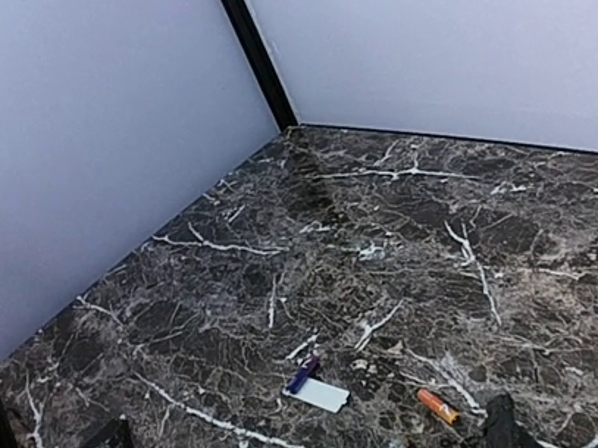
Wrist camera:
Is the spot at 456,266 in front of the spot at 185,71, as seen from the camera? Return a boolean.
true
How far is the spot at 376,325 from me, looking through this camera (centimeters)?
Looks like 48.3 cm.
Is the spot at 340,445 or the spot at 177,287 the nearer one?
Should be the spot at 340,445.
